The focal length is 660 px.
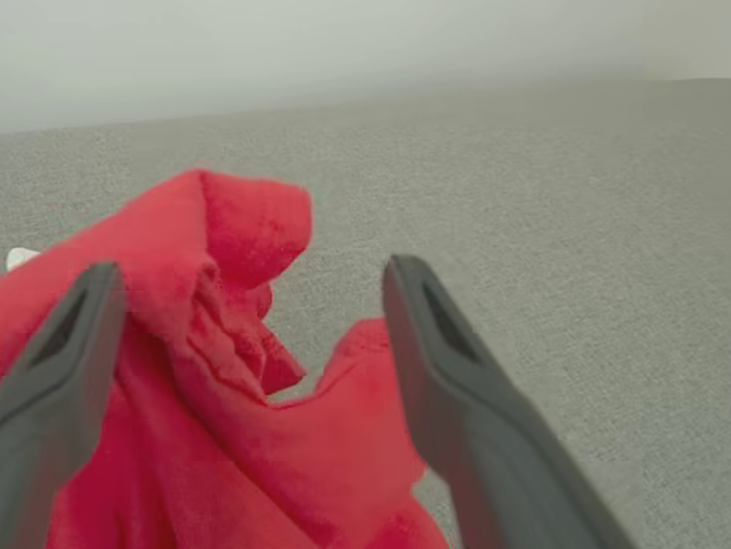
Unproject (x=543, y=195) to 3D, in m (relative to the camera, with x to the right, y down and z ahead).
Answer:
(0.106, -0.049, 0.433)

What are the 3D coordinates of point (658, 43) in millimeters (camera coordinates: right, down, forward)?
(275, -222, 695)

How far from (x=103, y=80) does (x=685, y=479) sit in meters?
0.444

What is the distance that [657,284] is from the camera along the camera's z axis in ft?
1.326

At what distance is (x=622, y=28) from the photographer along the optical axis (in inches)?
26.04

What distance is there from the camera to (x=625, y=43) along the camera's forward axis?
0.679 meters

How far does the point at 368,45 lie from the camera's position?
1.835ft

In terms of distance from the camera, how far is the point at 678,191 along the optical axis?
480mm

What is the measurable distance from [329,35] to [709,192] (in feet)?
0.951

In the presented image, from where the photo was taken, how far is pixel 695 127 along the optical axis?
21.82 inches

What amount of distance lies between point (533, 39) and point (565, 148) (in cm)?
19.4

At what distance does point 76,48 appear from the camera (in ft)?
1.483

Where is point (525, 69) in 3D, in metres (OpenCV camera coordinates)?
(0.146, -0.192, 0.659)

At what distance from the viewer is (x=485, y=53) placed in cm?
61.8

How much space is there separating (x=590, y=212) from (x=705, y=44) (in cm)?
39.6

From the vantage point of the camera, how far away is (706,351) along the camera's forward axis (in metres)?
0.381
